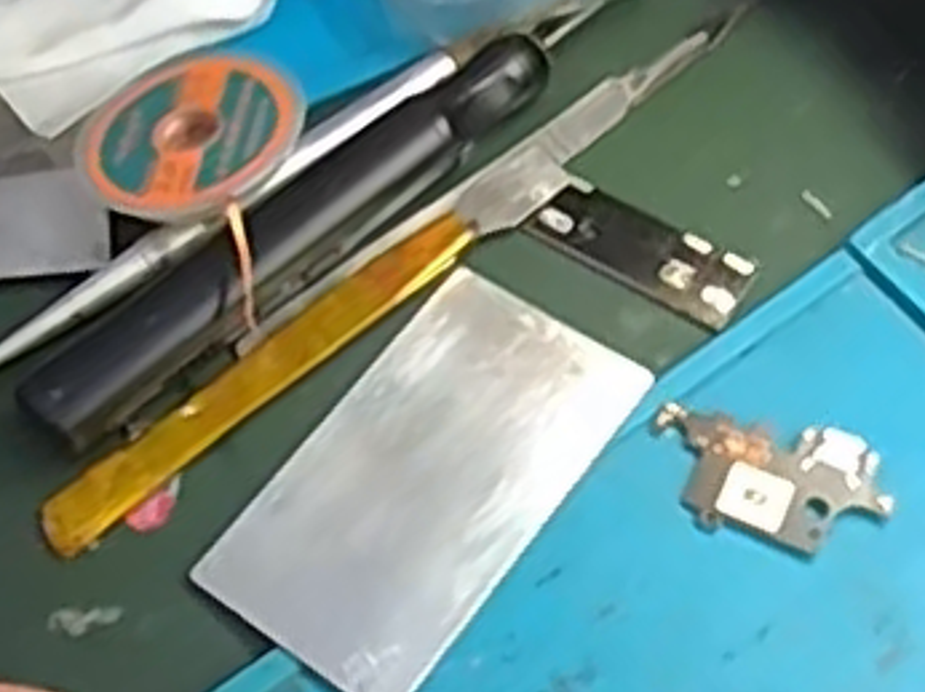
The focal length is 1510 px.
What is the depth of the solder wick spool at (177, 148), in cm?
29.7
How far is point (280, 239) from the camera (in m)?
0.285
